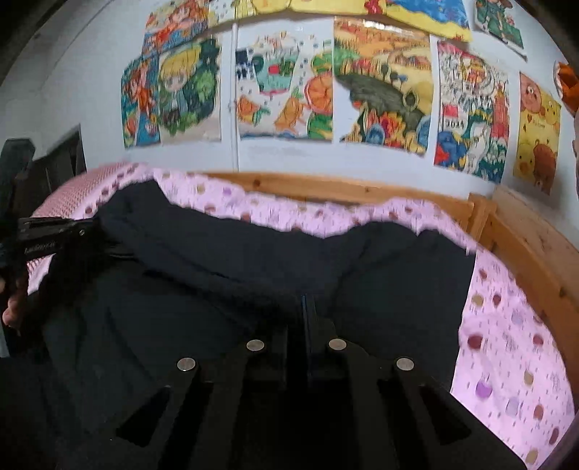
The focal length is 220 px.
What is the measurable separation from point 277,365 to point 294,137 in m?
0.559

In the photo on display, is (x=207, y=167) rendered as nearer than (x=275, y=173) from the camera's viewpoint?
No

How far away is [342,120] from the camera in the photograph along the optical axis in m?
0.481

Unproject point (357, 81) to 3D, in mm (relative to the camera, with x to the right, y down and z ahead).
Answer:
(159, -389, 413)

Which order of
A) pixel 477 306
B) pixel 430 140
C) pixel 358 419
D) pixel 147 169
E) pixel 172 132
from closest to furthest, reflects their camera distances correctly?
1. pixel 358 419
2. pixel 477 306
3. pixel 147 169
4. pixel 430 140
5. pixel 172 132

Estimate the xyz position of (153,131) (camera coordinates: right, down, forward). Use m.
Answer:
(-0.474, -0.389, 0.593)

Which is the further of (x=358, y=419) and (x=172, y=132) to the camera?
(x=172, y=132)

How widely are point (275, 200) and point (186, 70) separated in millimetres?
538

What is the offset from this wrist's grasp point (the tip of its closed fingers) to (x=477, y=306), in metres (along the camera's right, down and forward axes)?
(0.203, 0.032, 0.045)

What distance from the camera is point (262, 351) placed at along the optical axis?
7.2 cm

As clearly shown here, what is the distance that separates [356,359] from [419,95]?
0.588m

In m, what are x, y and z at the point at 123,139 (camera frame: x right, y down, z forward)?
(-0.675, -0.420, 0.640)

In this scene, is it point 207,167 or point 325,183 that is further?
point 207,167

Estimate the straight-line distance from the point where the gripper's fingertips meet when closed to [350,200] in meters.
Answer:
0.433

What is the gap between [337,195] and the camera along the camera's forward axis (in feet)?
1.699

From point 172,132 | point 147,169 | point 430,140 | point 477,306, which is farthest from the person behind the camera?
point 172,132

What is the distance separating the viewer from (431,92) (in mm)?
370

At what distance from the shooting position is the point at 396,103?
0.418 m

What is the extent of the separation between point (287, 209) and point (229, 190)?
0.120 m

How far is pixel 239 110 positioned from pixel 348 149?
0.310 m

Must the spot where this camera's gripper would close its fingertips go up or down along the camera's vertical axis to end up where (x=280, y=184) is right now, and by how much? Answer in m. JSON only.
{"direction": "up", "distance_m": 0.184}

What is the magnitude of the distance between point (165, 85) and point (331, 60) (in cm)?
51.8

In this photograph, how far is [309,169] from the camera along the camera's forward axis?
22.22 inches

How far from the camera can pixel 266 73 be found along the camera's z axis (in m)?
0.452

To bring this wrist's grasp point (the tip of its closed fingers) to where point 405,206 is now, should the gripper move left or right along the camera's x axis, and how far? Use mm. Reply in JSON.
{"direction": "right", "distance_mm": 211}

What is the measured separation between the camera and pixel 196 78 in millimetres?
481

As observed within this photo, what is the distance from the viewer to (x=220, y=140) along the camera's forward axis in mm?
577
